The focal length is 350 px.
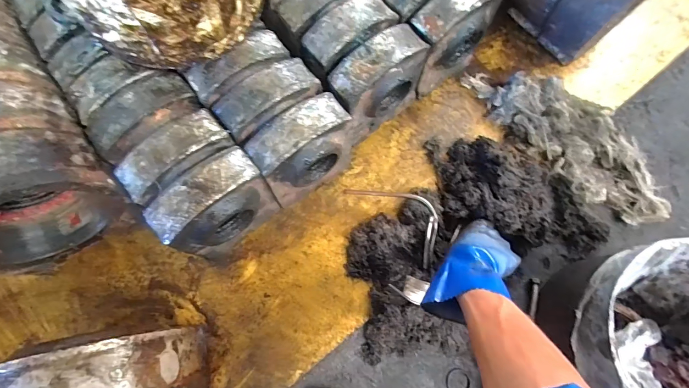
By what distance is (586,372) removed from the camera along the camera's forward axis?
47.3 cm

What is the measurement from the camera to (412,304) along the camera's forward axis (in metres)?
0.58

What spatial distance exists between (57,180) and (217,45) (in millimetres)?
283

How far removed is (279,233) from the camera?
65.1cm

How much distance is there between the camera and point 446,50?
0.60m

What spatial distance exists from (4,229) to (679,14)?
4.533ft

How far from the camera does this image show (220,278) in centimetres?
62.6

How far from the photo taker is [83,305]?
0.61 meters

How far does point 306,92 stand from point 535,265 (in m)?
0.51

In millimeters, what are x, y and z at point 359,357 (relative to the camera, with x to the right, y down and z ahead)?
(24, 275, 593)

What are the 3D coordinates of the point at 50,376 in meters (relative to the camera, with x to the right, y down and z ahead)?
(-0.303, 0.188, 0.363)

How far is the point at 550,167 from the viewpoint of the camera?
25.99 inches

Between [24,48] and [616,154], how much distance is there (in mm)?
1044

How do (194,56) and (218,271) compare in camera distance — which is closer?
(194,56)

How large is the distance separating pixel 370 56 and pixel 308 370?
513mm

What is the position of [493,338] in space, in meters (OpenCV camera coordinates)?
(0.153, 0.149, 0.362)

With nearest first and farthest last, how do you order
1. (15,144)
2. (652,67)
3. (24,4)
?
(15,144) → (24,4) → (652,67)

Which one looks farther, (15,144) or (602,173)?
(602,173)

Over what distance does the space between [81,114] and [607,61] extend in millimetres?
994

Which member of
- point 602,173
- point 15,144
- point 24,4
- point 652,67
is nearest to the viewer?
point 15,144

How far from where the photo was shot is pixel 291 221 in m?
0.66

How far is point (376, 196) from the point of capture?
0.67 m
